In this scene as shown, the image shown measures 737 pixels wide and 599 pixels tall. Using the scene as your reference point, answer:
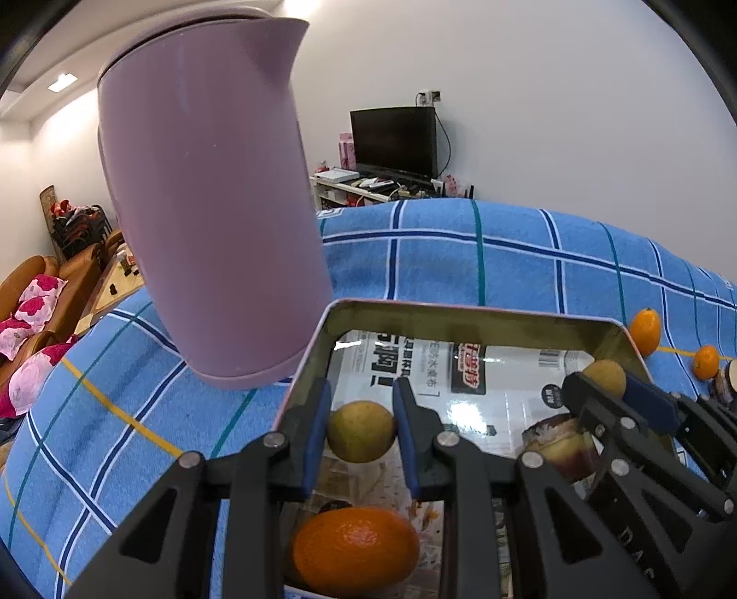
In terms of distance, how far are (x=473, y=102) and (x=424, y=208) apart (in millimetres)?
1443

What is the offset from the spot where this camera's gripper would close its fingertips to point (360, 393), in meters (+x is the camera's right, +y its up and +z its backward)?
(0.000, -0.013, -0.037)

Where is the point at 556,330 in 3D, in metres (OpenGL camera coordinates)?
(0.126, -0.009, -0.149)

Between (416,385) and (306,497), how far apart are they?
0.114 metres

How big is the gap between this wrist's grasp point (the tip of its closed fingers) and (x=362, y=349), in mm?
54

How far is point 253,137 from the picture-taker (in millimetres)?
108

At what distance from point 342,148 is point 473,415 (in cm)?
238.3

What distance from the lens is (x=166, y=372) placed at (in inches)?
7.43

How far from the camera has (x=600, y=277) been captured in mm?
195

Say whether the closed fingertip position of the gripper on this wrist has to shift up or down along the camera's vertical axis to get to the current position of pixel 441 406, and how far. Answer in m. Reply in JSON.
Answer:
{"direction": "down", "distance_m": 0.019}

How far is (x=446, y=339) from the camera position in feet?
0.585

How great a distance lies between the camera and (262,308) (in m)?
0.156

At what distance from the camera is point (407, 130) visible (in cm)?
141.6

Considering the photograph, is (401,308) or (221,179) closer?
(221,179)

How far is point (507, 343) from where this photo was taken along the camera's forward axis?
0.170 m

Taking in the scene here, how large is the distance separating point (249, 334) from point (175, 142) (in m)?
0.115

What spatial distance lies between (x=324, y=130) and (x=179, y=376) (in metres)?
2.816

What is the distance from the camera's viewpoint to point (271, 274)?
0.152 meters

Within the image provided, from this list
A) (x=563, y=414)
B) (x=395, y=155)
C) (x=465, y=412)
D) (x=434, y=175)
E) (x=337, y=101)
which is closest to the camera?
(x=563, y=414)

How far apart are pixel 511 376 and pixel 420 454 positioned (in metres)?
0.120

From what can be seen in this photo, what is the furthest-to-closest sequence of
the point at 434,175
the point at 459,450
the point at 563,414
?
1. the point at 434,175
2. the point at 563,414
3. the point at 459,450

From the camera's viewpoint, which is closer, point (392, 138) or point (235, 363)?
point (235, 363)

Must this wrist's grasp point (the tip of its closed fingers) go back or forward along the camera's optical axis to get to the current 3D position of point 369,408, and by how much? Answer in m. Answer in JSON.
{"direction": "back", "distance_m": 0.029}

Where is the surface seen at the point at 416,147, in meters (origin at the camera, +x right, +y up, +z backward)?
(0.333, 0.997, -1.438)

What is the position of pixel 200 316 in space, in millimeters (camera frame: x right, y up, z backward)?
(-93, -1, -145)

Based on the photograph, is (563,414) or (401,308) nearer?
(563,414)

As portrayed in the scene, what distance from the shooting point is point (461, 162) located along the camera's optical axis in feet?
4.558
